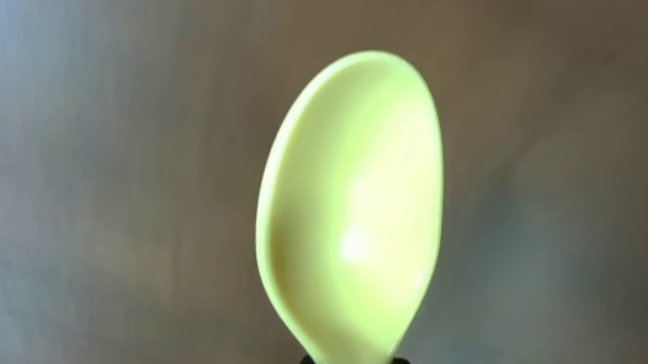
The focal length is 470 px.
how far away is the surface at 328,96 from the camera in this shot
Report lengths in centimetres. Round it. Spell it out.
eleven centimetres
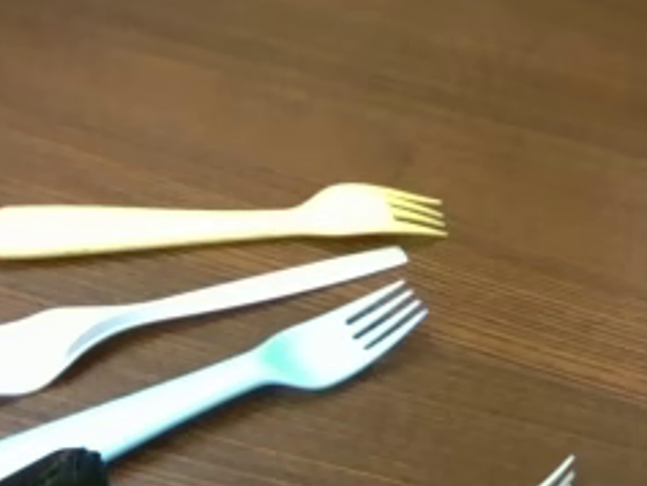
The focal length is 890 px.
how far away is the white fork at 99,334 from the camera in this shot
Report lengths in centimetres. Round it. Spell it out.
thirty centimetres
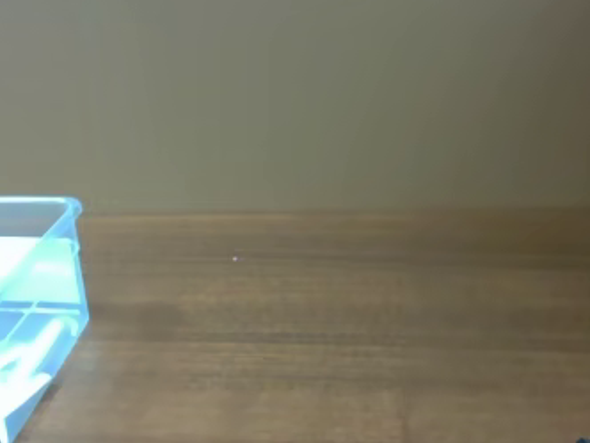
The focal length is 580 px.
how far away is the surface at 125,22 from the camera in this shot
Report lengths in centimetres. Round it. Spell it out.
fifty-five centimetres
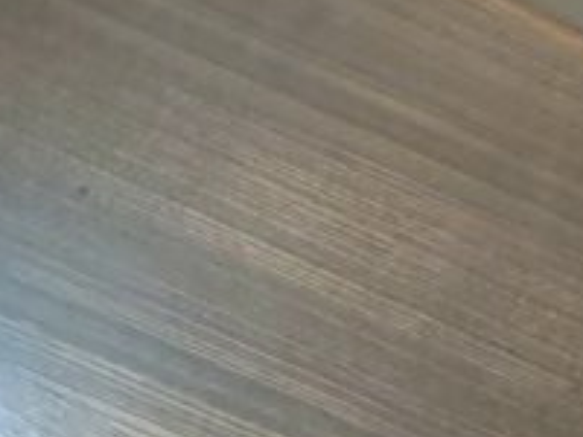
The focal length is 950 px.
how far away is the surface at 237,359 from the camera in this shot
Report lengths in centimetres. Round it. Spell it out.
thirty-seven centimetres
